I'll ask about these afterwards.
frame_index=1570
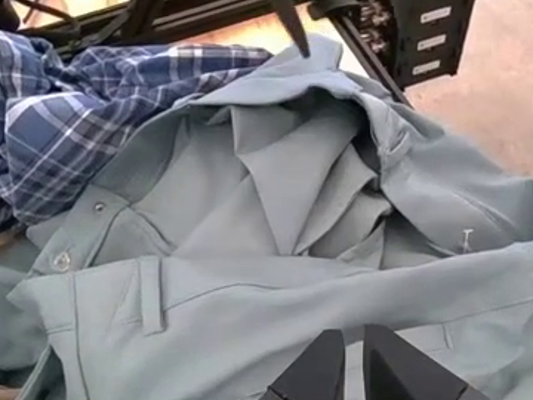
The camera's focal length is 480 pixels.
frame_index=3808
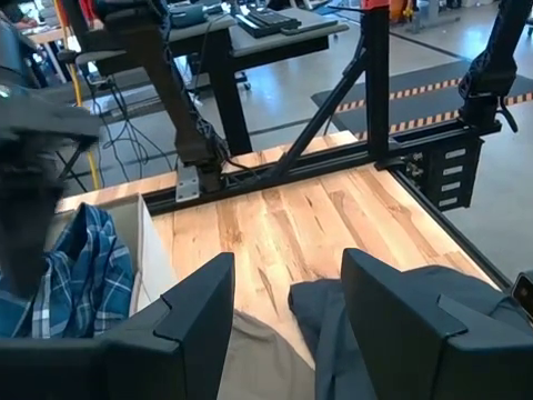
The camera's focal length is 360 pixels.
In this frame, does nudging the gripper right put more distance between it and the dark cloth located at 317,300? no
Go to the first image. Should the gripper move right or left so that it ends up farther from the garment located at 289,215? right
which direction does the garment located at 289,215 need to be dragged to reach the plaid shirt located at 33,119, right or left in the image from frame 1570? left
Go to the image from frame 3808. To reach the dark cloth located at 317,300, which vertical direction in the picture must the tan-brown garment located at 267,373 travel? up
